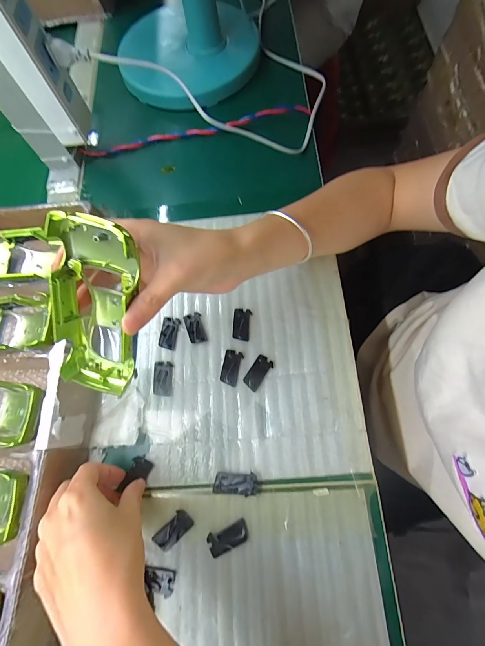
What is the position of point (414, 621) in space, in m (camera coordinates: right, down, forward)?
(0.453, 0.785, 0.827)

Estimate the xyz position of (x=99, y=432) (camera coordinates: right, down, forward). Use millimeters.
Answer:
(-135, 104, 296)

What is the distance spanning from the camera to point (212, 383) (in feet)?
1.00

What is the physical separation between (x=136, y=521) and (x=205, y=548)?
7.7 cm

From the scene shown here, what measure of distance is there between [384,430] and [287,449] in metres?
0.18

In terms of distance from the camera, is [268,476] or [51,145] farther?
[51,145]

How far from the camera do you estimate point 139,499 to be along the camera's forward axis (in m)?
0.25

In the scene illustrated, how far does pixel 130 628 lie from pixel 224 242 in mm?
229

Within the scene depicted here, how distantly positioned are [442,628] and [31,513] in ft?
3.56

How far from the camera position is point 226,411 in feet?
0.97

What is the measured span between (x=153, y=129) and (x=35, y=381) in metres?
0.59

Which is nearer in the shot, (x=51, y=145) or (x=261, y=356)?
(x=261, y=356)

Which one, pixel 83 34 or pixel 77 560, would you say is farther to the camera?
pixel 83 34

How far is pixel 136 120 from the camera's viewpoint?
0.66m

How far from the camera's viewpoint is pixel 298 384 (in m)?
0.30

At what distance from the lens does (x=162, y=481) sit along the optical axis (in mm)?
284

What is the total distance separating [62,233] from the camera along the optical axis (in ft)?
0.64

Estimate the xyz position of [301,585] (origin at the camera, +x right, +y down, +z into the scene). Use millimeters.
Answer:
(47, 209, 251)

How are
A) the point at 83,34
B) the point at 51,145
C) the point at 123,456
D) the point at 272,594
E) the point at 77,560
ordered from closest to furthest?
the point at 77,560, the point at 272,594, the point at 123,456, the point at 51,145, the point at 83,34

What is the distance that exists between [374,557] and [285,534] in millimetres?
72

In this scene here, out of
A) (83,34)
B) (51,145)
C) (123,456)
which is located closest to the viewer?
(123,456)

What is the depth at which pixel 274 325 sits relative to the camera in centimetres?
31.6

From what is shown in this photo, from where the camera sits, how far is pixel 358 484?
27.1 cm
